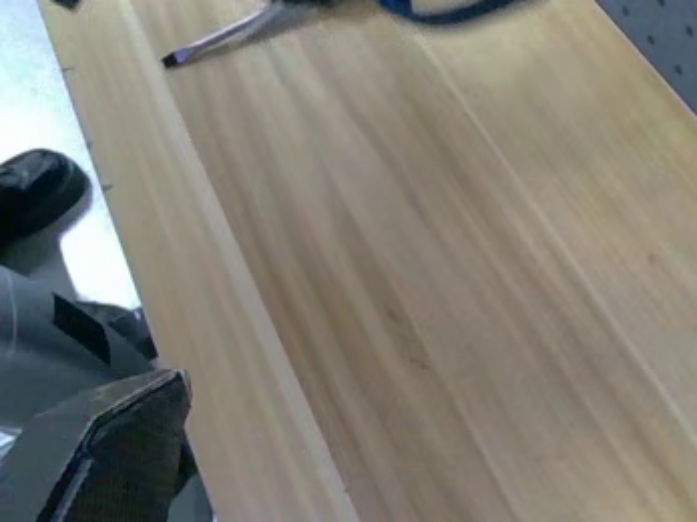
[request] which is nearer, the spot at (167, 1) or the spot at (454, 91)
[reply] The spot at (454, 91).
[request] which is nearer, the spot at (143, 173) or the spot at (691, 448)
[reply] The spot at (691, 448).
[request] which is nearer, the spot at (85, 504) or the spot at (266, 257)
[reply] The spot at (85, 504).
